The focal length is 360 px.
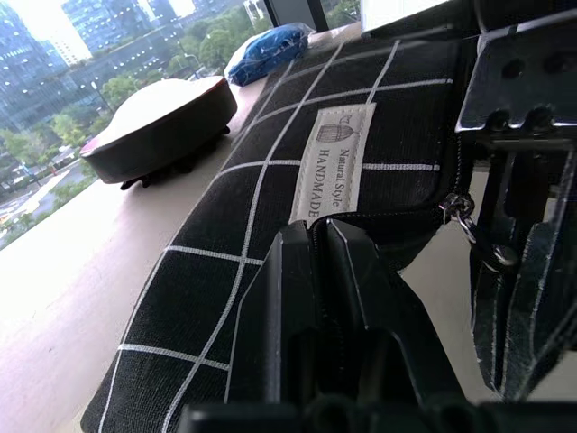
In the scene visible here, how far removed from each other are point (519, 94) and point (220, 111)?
1.148 feet

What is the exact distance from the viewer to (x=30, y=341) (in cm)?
26.8

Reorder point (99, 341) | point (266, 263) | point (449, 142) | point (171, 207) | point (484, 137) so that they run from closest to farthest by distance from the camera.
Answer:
1. point (266, 263)
2. point (484, 137)
3. point (449, 142)
4. point (99, 341)
5. point (171, 207)

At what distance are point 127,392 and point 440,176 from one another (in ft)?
0.42

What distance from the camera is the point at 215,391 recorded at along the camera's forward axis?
0.360 feet

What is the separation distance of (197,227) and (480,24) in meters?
0.12

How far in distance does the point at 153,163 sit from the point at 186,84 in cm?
13.8

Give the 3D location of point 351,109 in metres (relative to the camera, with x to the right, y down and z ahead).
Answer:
(0.027, -0.048, 0.153)

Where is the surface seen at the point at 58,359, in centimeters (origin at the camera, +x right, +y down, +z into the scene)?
(-15.6, 9.5, 23.7)

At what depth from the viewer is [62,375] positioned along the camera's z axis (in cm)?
22.3

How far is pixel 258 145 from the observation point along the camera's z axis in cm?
16.7

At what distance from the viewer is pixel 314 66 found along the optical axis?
0.615ft

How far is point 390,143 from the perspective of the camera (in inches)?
5.22

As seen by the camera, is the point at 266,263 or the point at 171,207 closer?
the point at 266,263

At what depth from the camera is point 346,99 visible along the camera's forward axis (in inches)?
6.21

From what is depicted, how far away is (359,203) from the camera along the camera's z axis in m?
0.12

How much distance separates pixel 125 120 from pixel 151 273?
32.6 centimetres

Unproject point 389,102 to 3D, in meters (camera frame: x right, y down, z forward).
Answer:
(0.042, -0.048, 0.145)

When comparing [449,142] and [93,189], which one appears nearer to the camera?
[449,142]

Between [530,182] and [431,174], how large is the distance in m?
0.03

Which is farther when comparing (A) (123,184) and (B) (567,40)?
(A) (123,184)

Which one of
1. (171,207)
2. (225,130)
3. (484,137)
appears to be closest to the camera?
(484,137)

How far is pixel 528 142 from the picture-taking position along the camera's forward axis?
9.8 centimetres
